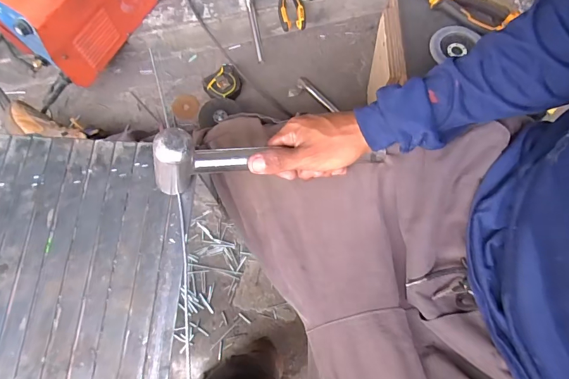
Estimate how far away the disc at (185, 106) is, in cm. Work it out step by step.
Endpoints: (171, 107), (200, 107)
Actual span ≈ 7.0 cm
Apparent span = 200 - 171 = 29 px
Focal length ≈ 370 px
Distance from the camera = focal length · actual span / apparent span = 370 · 7.0 / 29 = 89.3 cm
